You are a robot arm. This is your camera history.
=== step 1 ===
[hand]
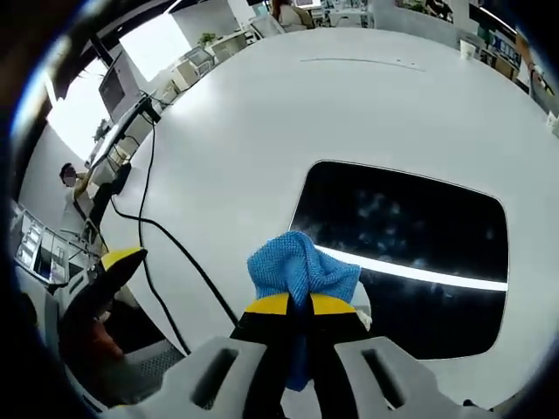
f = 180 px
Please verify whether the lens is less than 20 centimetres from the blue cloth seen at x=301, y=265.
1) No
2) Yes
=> 2)
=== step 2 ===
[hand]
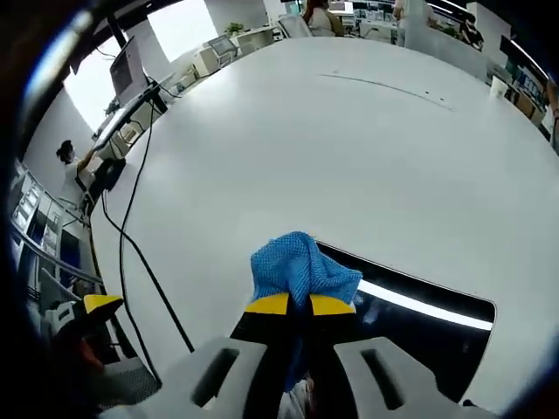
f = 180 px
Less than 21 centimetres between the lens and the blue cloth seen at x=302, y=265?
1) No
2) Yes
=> 2)
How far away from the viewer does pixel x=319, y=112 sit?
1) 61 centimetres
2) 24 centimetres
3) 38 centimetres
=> 2)
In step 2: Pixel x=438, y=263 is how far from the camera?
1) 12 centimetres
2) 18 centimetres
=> 1)
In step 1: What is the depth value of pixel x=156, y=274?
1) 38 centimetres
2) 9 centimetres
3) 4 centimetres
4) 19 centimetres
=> 4)
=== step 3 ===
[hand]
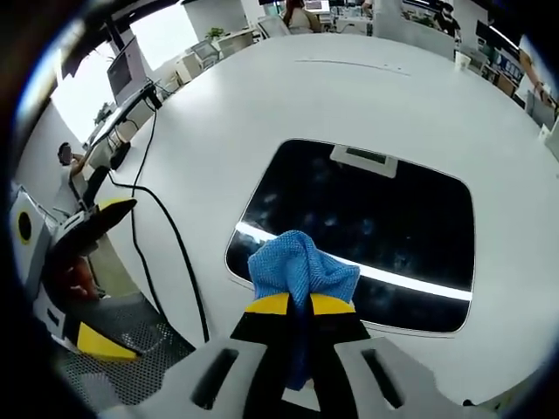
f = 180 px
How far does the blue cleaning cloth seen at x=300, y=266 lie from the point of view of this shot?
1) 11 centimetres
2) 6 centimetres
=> 1)
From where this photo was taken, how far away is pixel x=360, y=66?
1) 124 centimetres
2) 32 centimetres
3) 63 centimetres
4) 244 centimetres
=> 2)
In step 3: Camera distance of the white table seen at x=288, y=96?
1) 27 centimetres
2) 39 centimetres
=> 1)
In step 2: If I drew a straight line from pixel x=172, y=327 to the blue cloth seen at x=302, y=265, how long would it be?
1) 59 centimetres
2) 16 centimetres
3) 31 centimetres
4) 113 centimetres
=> 2)
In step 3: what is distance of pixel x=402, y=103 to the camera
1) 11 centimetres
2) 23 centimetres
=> 2)
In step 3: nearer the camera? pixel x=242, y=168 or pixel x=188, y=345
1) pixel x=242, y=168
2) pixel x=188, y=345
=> 2)
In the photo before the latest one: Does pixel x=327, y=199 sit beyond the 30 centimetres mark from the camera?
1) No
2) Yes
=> 1)
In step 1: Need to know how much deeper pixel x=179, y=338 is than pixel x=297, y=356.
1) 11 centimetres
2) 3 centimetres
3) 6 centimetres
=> 3)
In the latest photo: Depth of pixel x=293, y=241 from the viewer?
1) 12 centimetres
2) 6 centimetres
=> 1)
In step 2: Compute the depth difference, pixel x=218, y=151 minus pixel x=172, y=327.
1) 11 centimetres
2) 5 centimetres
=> 1)
